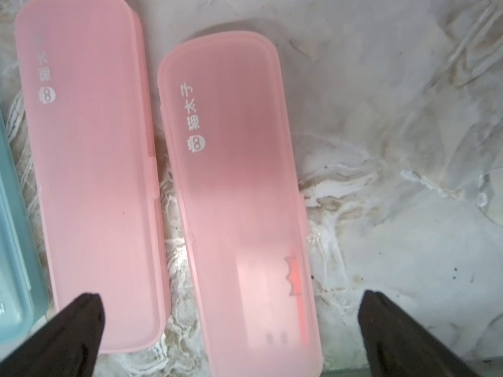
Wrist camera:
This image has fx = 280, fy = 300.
Question: Aligning with the outer pink case near x=79, y=34. Lateral correction? Vertical correction?
Answer: Move the gripper 0.095 m left and 0.072 m up.

Question: What is the depth gap between the gripper fingertips and the outer pink case near x=79, y=34, along the approach direction only?
Answer: 0.115 m along the approach axis.

